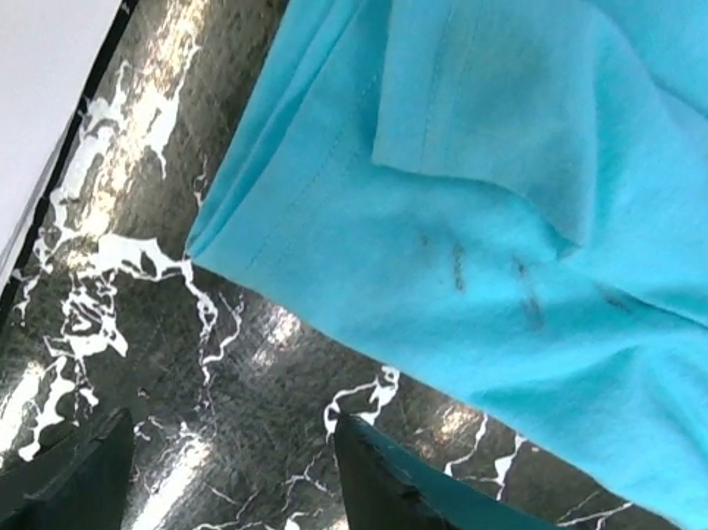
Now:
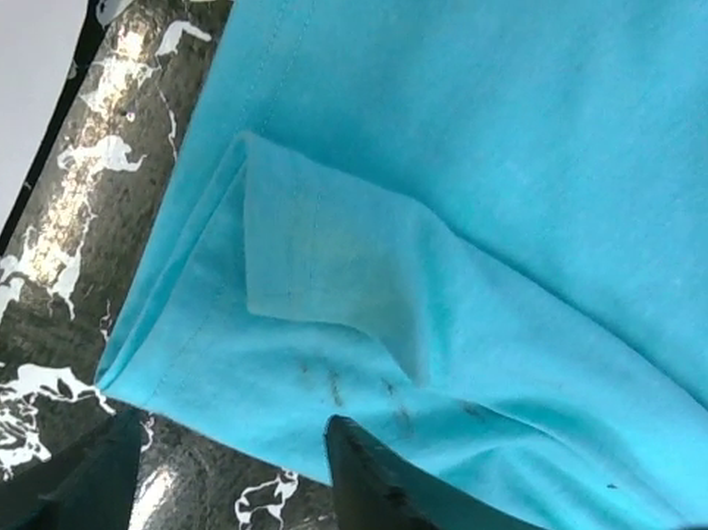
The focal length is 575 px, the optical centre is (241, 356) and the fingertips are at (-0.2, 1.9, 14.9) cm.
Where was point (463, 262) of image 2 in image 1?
[645, 89]
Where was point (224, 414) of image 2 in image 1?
[328, 293]
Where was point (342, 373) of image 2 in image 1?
[468, 248]
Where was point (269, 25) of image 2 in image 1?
out of view
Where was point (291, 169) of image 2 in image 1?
out of view
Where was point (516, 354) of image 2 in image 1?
[694, 216]
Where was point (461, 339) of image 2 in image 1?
[627, 196]
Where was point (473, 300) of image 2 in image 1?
[651, 141]
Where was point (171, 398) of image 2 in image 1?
[272, 267]
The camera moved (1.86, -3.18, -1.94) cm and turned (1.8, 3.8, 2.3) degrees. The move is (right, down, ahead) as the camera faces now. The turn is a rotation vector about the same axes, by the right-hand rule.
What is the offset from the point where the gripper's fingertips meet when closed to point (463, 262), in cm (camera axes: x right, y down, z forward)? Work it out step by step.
In image 1: (645, 89)
Lens distortion: small
With the camera's turn undone = (645, 89) rotated by (-1.8, -3.8, -2.3) degrees = (576, 107)
Shift in y = 107 − 262 = -155 px
Pixels from centre = 107 − 356 = -249 px
Depth = (focal length × move down − pixels from centre × move ahead) ÷ shift = (575 × (-3.18) − (-249) × (-1.94)) ÷ (-155) = (-1828.5 − 483.06) ÷ (-155) = -2311.56 ÷ (-155) = 14.9 cm
Right of the camera = (x − centre x) × depth ÷ focal length = (463 − 241) × 14.9 ÷ 575 = 5.8 cm
Down from the camera = (y − centre y) × depth ÷ focal length = (262 − 356) × 14.9 ÷ 575 = -2.4 cm
From the fingertips = (right, down, depth) − fingertips = (5.8, -2.4, 14.9) − (-0.2, 1.9, 14.9) = (6.0, -4.3, 0.0) cm
Would the fingertips close on that exact spot? no
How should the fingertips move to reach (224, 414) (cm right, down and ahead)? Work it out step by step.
In image 1: (328, 293)
Lens distortion: small
With the camera's turn undone = (328, 293) rotated by (-1.8, -3.8, -2.3) degrees = (287, 309)
Shift in y = 309 − 414 = -105 px
Pixels from centre = 309 − 356 = -47 px
Depth = (focal length × move down − pixels from centre × move ahead) ÷ shift = (575 × (-3.18) − (-47) × (-1.94)) ÷ (-105) = (-1828.5 − 91.18) ÷ (-105) = -1919.68 ÷ (-105) = 18.3 cm
Right of the camera = (x − centre x) × depth ÷ focal length = (224 − 241) × 18.3 ÷ 575 = -0.5 cm
Down from the camera = (y − centre y) × depth ÷ focal length = (414 − 356) × 18.3 ÷ 575 = 1.8 cm
From the fingertips = (right, down, depth) − fingertips = (-0.5, 1.8, 18.3) − (-0.2, 1.9, 14.9) = (-0.3, -0.1, 3.4) cm
Would the fingertips close on that exact spot? no
